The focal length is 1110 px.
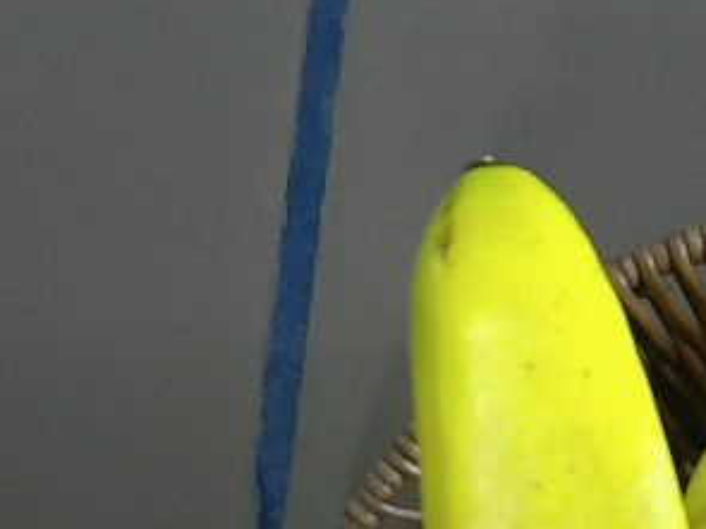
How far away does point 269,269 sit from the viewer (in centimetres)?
27.4

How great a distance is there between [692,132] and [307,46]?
0.313ft

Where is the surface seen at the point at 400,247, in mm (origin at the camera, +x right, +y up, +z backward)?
(11, 4, -261)

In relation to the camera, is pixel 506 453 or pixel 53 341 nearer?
pixel 506 453

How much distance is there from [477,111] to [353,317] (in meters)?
0.056

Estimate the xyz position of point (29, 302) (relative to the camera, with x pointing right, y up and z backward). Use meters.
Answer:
(-0.083, -0.010, -0.299)

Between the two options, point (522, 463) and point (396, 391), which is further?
point (396, 391)

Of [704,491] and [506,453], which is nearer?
[506,453]

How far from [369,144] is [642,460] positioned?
0.155 m

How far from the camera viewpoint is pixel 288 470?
0.268 metres

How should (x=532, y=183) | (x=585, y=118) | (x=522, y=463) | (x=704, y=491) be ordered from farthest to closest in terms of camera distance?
(x=585, y=118) → (x=704, y=491) → (x=532, y=183) → (x=522, y=463)

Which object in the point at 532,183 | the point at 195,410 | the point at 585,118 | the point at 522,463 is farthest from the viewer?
the point at 195,410

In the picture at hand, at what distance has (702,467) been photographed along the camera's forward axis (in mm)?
183

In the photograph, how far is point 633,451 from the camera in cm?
12.3

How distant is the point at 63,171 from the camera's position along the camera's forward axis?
298 millimetres

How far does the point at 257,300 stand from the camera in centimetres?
27.4

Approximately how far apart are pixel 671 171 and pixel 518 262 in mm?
110

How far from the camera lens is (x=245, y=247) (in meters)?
0.277

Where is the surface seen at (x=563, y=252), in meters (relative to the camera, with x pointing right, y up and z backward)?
(0.028, 0.002, -0.144)

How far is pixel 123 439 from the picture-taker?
286mm

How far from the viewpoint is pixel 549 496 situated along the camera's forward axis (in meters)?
0.120

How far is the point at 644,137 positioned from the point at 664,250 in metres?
0.056

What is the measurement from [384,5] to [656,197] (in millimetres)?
80
